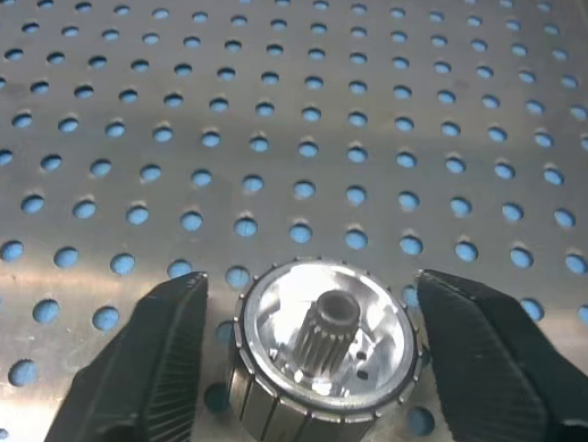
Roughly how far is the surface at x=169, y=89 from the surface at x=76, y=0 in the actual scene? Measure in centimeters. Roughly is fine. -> They're about 7 cm apart.
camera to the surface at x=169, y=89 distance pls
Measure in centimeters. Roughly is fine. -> 17 cm from the camera.
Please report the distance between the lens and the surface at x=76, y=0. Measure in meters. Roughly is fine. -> Its depth is about 0.19 m.
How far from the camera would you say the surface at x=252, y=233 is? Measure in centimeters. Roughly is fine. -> Depth: 14 cm.
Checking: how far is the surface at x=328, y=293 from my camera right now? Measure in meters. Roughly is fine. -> That's 0.09 m.
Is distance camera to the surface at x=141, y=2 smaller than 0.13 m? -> No
